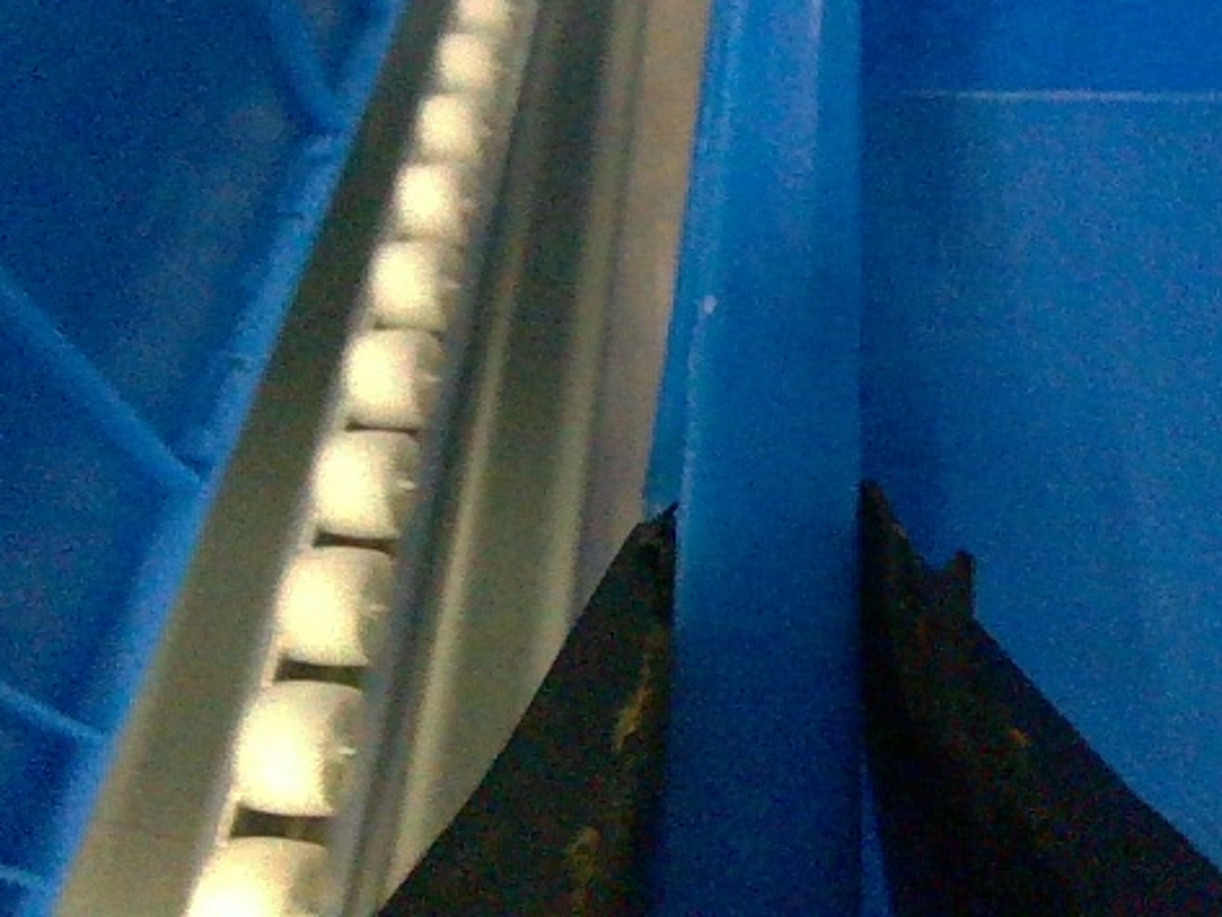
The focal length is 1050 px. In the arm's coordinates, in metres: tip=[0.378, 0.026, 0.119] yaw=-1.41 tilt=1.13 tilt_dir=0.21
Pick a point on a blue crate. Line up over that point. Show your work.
Blue crate: at (42, 262)
Going straight down, the gripper lands at: (762, 553)
Gap right in the picture ~ -0.149 m
Gap up in the picture ~ 0.097 m
Picture right, in the arm's axes = (cos(yaw), sin(yaw)) = (cos(-1.41), sin(-1.41)) = (0.160, -0.987)
Picture up, in the arm's axes = (-sin(yaw), cos(yaw)) = (0.987, 0.160)
Move = gap right * picture right + gap up * picture up = -0.149 * (0.160, -0.987) + 0.097 * (0.987, 0.160) = (0.072, 0.163) m
New position = tip + move = (0.378, 0.026) + (0.072, 0.163) = (0.450, 0.189) m
Length of the move = sqrt(0.072**2 + 0.163**2) = 0.178 m
Already lined up (within 0.02 m)? 0.178 >= 0.02, so no
